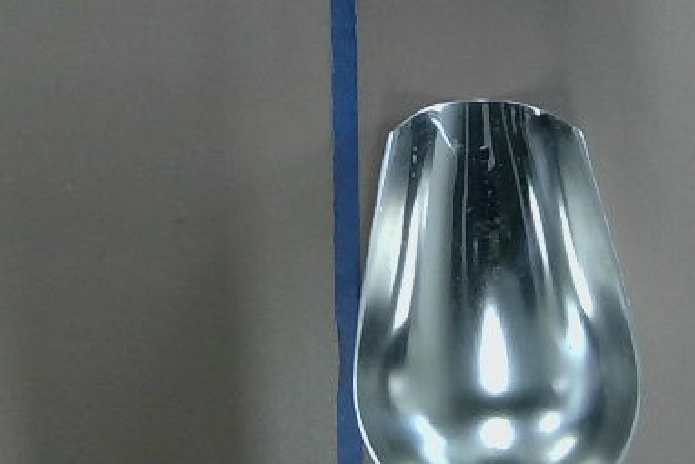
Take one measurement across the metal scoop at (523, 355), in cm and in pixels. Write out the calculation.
Real size ~ 10.2 cm
Edge pixels: (355, 355), (634, 355)
Size in pixels = 634 - 355 = 279 px
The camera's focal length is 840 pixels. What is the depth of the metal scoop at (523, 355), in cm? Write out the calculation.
Depth = focal length * real size / size in pixels = 840 * 10.2 / 279 = 30.7 cm
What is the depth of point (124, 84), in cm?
31.6
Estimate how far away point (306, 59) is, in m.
0.317
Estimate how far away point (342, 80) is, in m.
0.318
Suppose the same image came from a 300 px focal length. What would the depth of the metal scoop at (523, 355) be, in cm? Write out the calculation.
Depth = focal length * real size / size in pixels = 300 * 10.2 / 279 = 11.0 cm
